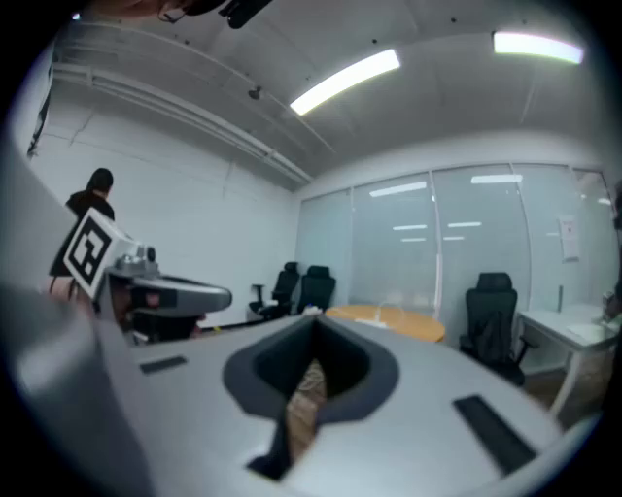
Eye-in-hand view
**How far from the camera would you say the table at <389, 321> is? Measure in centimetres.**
99.9

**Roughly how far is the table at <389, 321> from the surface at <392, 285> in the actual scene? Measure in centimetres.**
63.7

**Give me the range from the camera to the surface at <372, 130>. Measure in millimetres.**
2029

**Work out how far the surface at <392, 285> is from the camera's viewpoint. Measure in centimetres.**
154.0

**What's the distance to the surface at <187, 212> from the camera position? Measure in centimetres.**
157.6

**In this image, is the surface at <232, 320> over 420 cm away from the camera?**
Nope.

